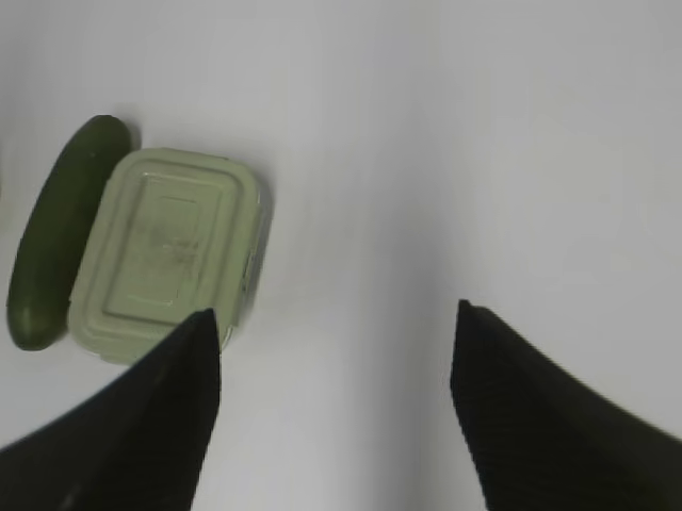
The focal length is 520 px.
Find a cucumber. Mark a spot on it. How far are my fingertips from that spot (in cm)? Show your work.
Where the fingertips would meet: at (338, 345), depth ≈ 12.1 cm
Cucumber: at (59, 228), depth ≈ 35.8 cm
Ahead = object depth - fingertip depth = 35.8 - 12.1 = 23.7 cm
Right of the fingertips ≈ -19.2 cm
Down from the fingertips ≈ -3.1 cm
Straight-line distance = sqrt(ahead^2 + right^2 + down^2) = sqrt(23.7^2 + (-19.2)^2 + (-3.1)^2) = 30.7 cm
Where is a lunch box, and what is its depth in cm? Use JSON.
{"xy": [165, 257], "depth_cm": 34.0}
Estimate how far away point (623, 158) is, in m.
0.439
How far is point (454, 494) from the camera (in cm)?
36.6
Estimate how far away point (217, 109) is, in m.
0.434
